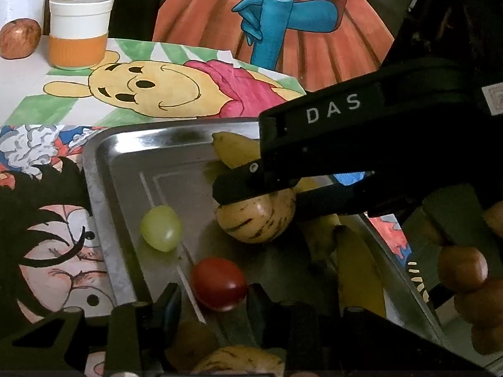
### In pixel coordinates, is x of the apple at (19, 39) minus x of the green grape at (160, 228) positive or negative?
negative

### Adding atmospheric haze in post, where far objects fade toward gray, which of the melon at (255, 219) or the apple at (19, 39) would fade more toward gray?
the apple

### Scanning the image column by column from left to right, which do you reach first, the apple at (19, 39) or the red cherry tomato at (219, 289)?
the apple

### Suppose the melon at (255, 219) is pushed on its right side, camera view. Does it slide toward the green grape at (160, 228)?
yes

